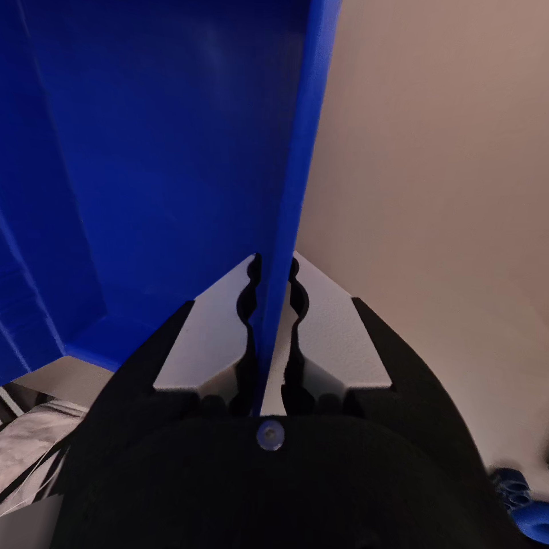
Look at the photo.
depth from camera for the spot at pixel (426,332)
The camera is 173 millimetres from the spot at pixel (426,332).

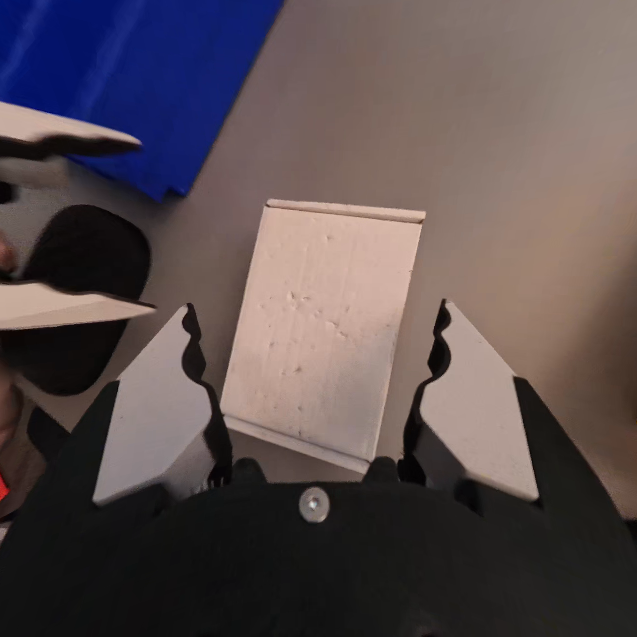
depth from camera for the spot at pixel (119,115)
The camera is 173 millimetres from the spot at pixel (119,115).

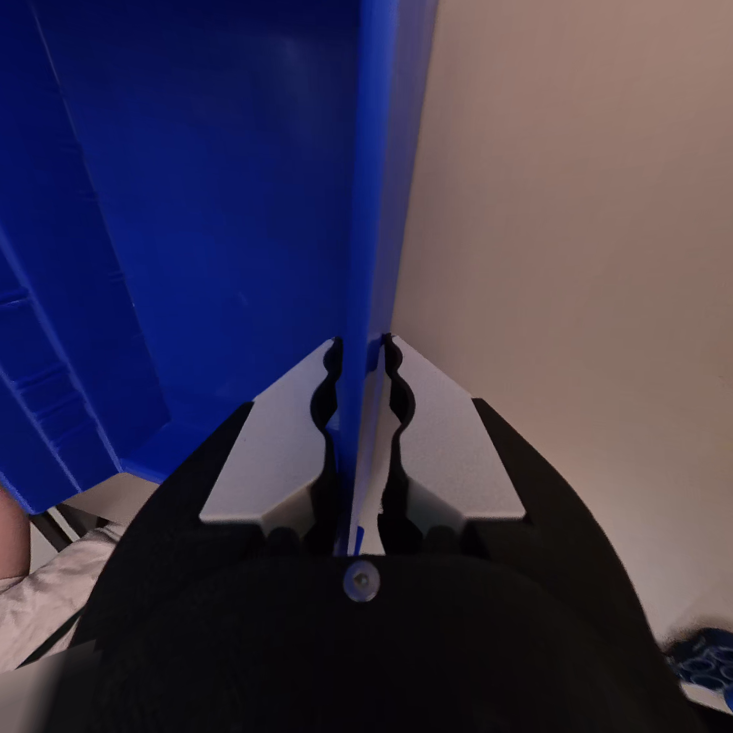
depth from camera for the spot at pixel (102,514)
The camera is 467 millimetres from the spot at pixel (102,514).

